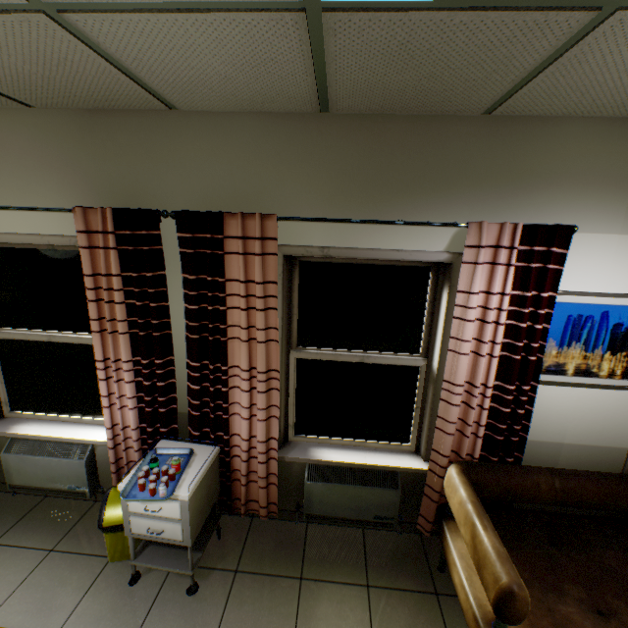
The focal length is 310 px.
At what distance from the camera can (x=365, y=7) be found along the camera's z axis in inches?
43.5

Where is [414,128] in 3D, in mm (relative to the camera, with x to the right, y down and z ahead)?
(654, -1210, 2043)

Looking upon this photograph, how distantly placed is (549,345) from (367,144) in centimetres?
194

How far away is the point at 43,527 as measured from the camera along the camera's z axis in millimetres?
2691

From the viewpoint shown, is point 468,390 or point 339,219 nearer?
point 339,219

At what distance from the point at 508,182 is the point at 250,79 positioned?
5.62 ft

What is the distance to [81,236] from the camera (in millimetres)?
2195

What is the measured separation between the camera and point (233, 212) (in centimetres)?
226

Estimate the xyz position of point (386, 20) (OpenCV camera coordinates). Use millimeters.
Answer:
(263, -1073, 1146)

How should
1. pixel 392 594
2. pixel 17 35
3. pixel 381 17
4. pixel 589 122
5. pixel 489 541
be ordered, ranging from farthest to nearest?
pixel 392 594 → pixel 589 122 → pixel 489 541 → pixel 17 35 → pixel 381 17

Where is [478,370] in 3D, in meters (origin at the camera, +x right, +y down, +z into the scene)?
(1.14, 0.39, 2.18)

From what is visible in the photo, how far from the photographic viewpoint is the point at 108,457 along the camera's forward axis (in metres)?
2.86

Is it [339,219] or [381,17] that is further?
[339,219]

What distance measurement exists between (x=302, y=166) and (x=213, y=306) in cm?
116

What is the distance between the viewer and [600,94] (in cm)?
164

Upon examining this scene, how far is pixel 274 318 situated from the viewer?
90.8 inches

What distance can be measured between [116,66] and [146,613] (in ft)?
10.9

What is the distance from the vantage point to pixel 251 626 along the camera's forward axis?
207 cm

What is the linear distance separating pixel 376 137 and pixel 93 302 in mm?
2314

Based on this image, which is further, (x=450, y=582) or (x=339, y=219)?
(x=450, y=582)

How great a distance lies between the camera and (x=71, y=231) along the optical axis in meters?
2.38

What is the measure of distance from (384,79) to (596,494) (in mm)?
2927

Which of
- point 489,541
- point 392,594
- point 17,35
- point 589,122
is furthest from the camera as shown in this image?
point 392,594
